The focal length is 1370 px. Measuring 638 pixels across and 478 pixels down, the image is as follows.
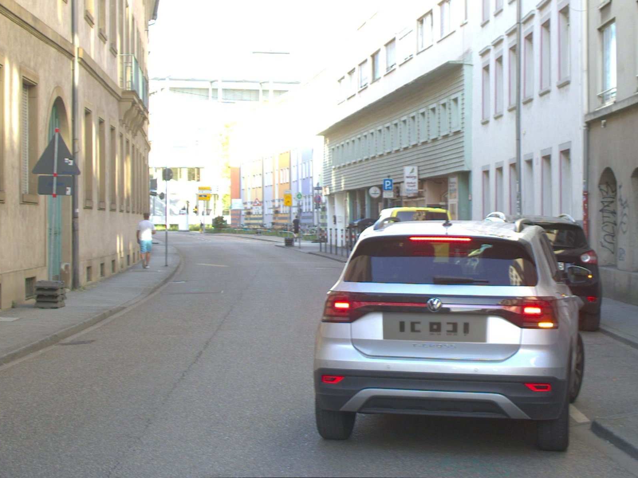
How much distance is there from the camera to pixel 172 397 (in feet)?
37.7

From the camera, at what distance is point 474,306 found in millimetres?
8739

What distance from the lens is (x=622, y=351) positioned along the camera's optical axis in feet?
53.4

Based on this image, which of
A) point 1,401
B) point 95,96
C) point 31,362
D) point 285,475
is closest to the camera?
point 285,475

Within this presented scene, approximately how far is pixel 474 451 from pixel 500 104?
3282cm

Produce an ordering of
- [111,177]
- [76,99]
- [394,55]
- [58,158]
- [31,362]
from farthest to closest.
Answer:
[394,55] > [111,177] > [76,99] > [58,158] > [31,362]

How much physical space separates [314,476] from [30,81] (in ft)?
54.6

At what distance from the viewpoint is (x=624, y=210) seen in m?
26.8

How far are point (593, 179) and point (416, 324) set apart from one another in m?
20.1

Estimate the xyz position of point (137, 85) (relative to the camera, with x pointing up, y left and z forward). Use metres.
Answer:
(4.31, 5.12, 38.45)

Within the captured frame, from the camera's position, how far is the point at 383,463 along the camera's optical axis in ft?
28.3

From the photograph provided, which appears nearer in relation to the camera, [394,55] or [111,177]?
[111,177]

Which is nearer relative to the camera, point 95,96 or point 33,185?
point 33,185

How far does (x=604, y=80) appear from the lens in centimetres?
2729

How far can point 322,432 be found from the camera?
9.25 m

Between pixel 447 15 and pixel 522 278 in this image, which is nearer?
pixel 522 278

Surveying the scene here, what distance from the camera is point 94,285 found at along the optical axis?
27.5 m

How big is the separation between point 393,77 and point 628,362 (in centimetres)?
4622

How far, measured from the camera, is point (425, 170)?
167 feet

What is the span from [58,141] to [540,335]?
15990 mm

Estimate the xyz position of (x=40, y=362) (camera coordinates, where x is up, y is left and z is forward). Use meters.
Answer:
(-1.31, 2.97, 14.58)

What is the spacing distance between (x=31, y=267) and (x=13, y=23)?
4243 mm

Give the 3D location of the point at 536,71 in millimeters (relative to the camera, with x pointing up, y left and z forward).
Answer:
(4255, -5545, 34873)
